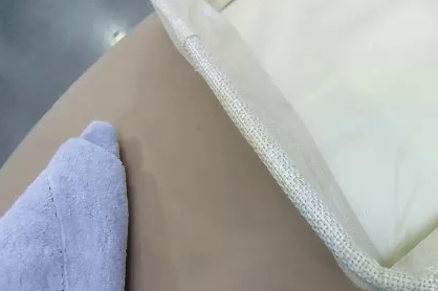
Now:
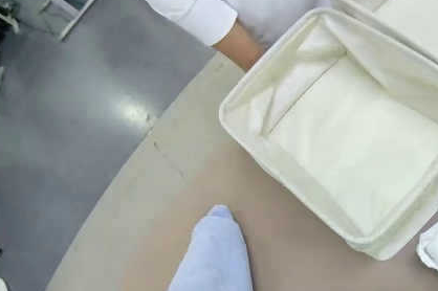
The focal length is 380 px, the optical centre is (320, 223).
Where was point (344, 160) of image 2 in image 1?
[353, 78]
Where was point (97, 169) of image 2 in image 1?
[51, 82]
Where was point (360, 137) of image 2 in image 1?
[395, 44]
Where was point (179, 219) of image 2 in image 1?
[49, 141]
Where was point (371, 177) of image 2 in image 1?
[403, 121]
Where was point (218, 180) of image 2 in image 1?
[118, 82]
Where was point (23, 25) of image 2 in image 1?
out of view
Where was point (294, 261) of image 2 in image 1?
[211, 258]
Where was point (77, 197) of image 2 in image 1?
[24, 111]
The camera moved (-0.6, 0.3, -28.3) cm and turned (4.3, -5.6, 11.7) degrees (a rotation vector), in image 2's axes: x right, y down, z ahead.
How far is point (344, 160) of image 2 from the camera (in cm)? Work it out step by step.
Match in image 1: (353, 78)
Lens distortion: too large to triangulate
Depth by eye ≈ 54.0 cm
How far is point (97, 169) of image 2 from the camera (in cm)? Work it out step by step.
Match in image 1: (51, 82)
Lens distortion: too large to triangulate
Depth by eye ≈ 188.1 cm
